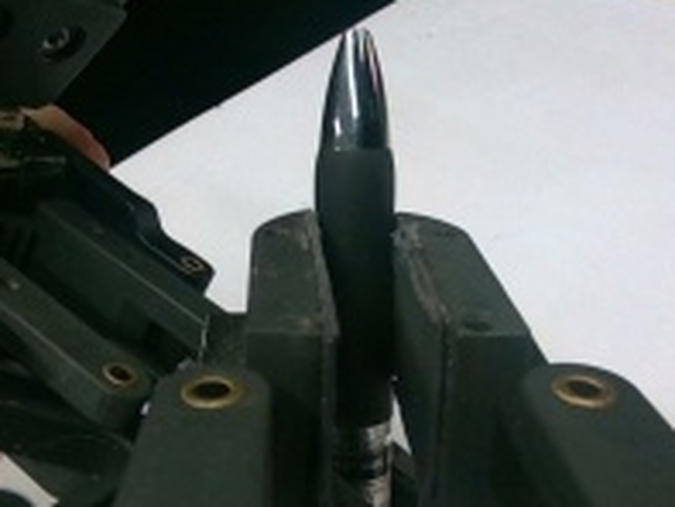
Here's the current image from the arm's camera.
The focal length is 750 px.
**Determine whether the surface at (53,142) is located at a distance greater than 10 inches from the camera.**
no

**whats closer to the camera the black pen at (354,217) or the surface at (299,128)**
the black pen at (354,217)

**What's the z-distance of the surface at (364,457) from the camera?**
~3.8 inches

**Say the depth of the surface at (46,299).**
~4.3 inches

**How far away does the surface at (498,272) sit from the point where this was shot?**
~13.2 inches

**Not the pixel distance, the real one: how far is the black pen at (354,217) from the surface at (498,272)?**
~10.2 inches

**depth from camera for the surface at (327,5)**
~57.9 inches

